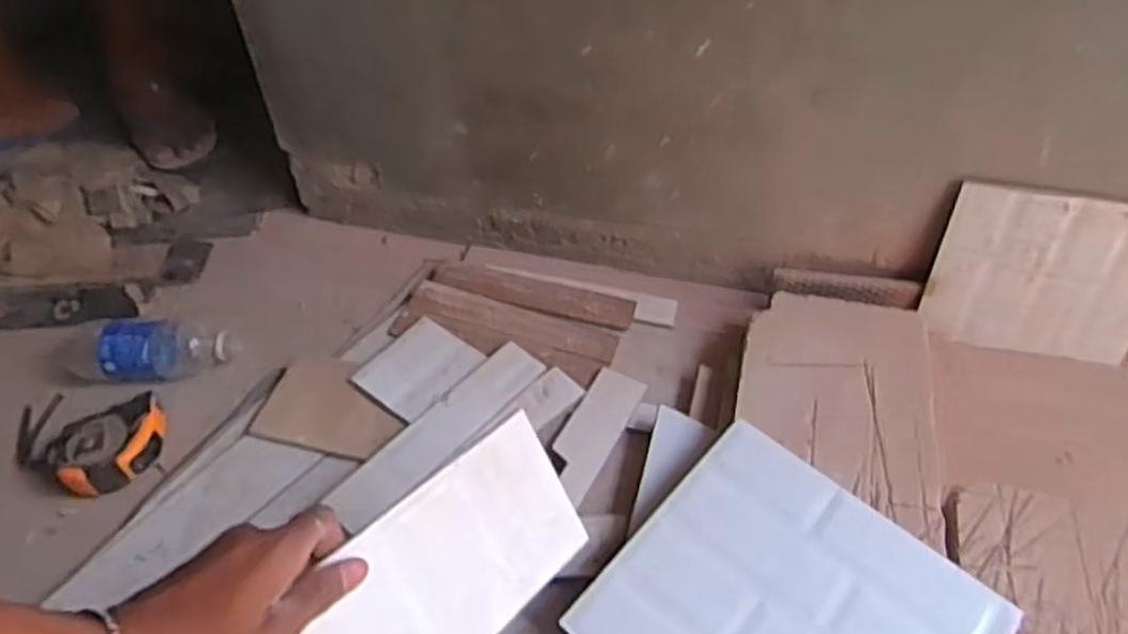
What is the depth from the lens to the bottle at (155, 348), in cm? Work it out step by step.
Edge pixels: (58, 352), (232, 351)
True size across the line of sight ≈ 18.4 cm
Size in the image = √((232 - 58)² + (352 - 351)²) = 174 px
Focal length ≈ 770 px
Distance = focal length · true size / size in the image = 770 · 18.4 / 174 = 81.4 cm
